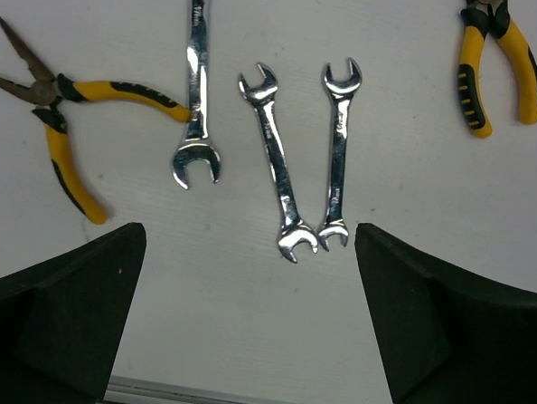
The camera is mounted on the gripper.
If paint floods the photo upward from the bottom, does the smaller wrench located at (342,91) stay clear of it longer than the yellow-handled pliers located at (486,14)?
no

To make the yellow-handled pliers located at (486,14)'s bounding box enclose the smaller wrench located at (342,91) as well, do you extend it on the right or left side?
left

If the silver wrench located at (295,232) shifted slightly right in the frame, would the horizontal distance between the silver wrench located at (295,232) and the yellow-handled pliers located at (486,14) shrink?
yes

